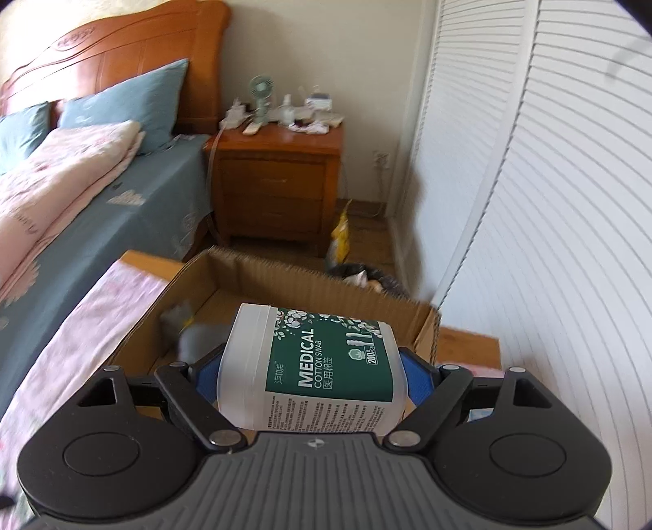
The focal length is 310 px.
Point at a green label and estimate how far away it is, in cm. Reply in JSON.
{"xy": [322, 356], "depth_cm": 11.8}
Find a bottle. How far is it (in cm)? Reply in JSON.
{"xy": [286, 120], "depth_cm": 106.6}
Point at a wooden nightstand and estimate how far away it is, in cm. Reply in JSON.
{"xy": [275, 179], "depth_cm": 102.1}
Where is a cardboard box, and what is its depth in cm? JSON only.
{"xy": [223, 278], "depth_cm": 33.7}
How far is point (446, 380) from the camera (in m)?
0.08
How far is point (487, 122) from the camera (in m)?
0.55
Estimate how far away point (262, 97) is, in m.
1.00
